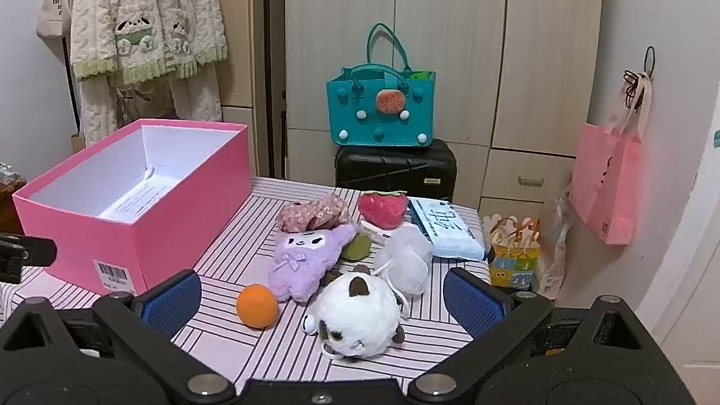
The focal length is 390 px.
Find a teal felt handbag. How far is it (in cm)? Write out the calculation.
Location: (379, 103)
Edges: (327, 82), (434, 86)
Size in pixels = sqrt((434 - 327)**2 + (86 - 82)**2) = 107 px
Physical size ~ 28.7 cm
Distance from the camera = focal length * physical size / size in pixels = 390 * 28.7 / 107 = 104.6 cm
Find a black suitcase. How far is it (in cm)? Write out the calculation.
Location: (419, 171)
Edges: (335, 157), (456, 171)
Size in pixels = sqrt((456 - 335)**2 + (171 - 157)**2) = 122 px
Physical size ~ 34.3 cm
Distance from the camera = focal length * physical size / size in pixels = 390 * 34.3 / 122 = 109.6 cm
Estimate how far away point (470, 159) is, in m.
1.209
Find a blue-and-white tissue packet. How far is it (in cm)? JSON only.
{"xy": [436, 218], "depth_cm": 48.5}
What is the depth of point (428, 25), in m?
1.053
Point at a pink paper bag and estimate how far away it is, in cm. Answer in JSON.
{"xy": [609, 153], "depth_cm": 78.4}
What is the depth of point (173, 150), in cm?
57.9
